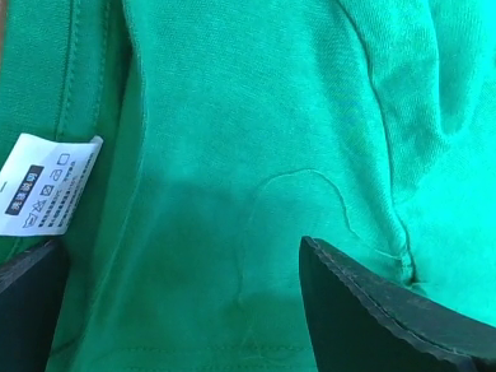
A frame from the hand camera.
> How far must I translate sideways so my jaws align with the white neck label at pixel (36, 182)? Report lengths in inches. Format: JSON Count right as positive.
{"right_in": -1.5}
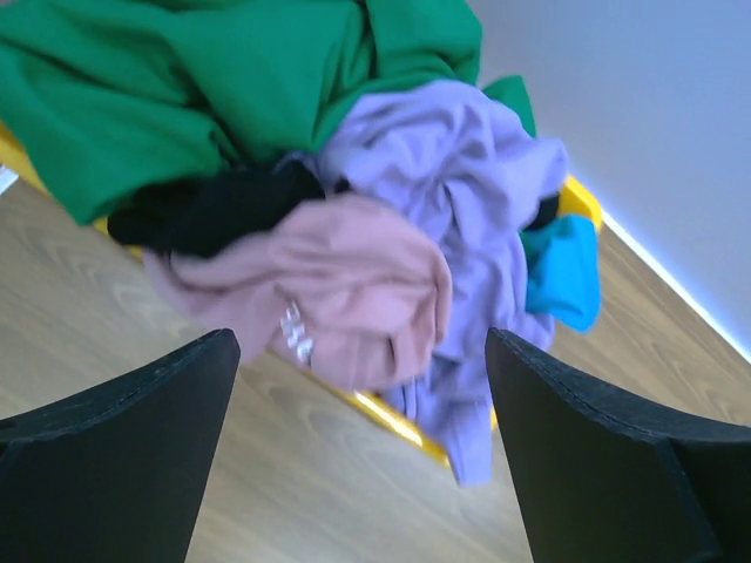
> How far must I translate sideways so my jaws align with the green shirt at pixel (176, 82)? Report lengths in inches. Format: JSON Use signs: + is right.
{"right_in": -3.6}
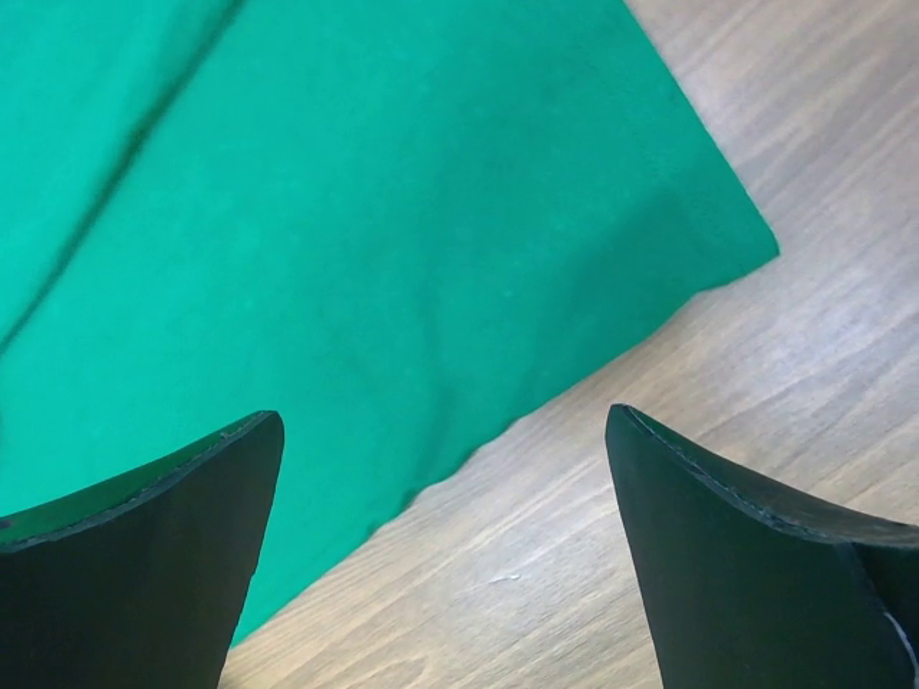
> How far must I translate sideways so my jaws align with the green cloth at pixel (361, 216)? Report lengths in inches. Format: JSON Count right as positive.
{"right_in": -1.5}
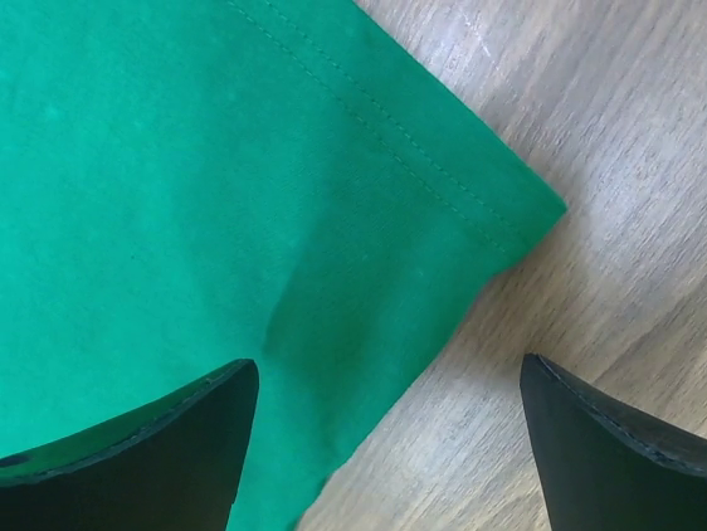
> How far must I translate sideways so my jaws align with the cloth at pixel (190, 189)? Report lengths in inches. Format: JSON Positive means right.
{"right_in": -2.3}
